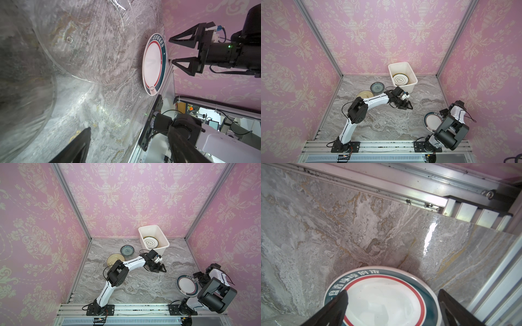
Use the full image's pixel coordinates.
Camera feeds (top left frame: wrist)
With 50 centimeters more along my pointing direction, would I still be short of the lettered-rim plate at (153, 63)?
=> no
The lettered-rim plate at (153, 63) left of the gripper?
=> no
